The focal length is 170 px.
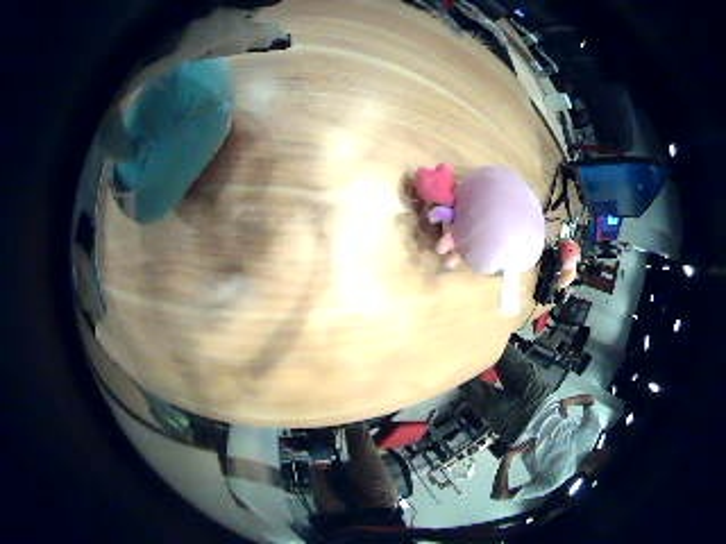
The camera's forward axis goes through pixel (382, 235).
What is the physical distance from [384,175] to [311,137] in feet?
0.232

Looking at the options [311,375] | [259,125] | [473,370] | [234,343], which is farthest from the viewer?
[473,370]

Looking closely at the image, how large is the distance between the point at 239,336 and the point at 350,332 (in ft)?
0.365

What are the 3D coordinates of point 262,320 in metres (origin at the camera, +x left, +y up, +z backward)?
(0.105, -0.062, -0.129)

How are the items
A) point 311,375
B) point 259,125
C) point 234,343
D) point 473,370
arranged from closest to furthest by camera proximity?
point 259,125 < point 234,343 < point 311,375 < point 473,370

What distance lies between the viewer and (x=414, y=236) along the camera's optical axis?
6.61 inches

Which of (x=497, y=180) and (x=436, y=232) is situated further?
(x=436, y=232)

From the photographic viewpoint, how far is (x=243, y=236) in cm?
11.4

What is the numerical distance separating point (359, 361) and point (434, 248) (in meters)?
0.152

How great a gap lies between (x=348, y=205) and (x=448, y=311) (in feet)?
0.588

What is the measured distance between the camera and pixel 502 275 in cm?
12.3

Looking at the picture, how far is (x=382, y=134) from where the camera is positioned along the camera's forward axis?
138 mm

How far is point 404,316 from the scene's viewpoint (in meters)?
0.182

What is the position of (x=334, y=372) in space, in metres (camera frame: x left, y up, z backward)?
(0.049, -0.137, -0.164)

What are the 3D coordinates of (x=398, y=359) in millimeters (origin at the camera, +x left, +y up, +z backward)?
(-25, -135, -193)

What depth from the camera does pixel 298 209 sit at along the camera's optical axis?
12.6cm

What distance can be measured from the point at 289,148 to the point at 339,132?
0.044m

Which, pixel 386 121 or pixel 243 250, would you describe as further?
pixel 386 121

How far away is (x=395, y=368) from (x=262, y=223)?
22.2 cm

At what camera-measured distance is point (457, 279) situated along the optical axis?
0.664 feet

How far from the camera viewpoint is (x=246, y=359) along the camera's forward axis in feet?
0.414

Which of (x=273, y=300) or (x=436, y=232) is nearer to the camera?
(x=273, y=300)

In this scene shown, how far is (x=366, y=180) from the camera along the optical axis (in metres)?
0.141
